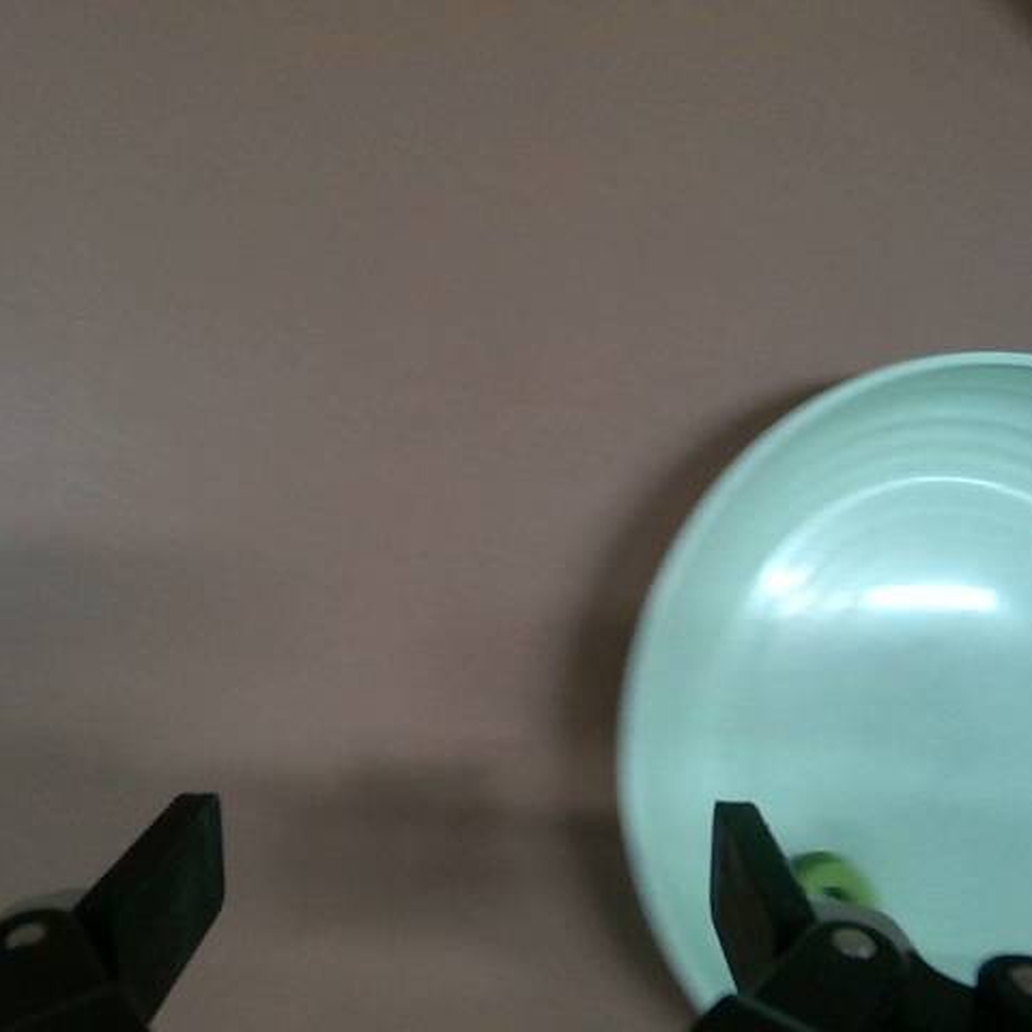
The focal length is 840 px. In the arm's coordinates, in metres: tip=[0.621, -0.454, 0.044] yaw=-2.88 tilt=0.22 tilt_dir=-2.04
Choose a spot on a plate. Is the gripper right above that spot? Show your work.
Plate: at (916, 639)
Going straight down, the gripper lands at: (452, 780)
Offset right in the image ~ 0.127 m
Offset up in the image ~ 0.033 m
Image right, in the arm's axes = (cos(yaw), sin(yaw)) = (cos(-2.88), sin(-2.88)) = (-0.966, -0.259)
Image up, in the arm's axes = (-sin(yaw), cos(yaw)) = (0.259, -0.966)
Move = offset right * image right + offset up * image up = 0.127 * (-0.966, -0.259) + 0.033 * (0.259, -0.966) = (-0.114, -0.065) m
Goal = tip + move = (0.621, -0.454) + (-0.114, -0.065) = (0.507, -0.519) m
Length of the move = sqrt((-0.114)**2 + (-0.065)**2) = 0.131 m
Lined up (within 0.02 m)? 0.131 >= 0.02, so no
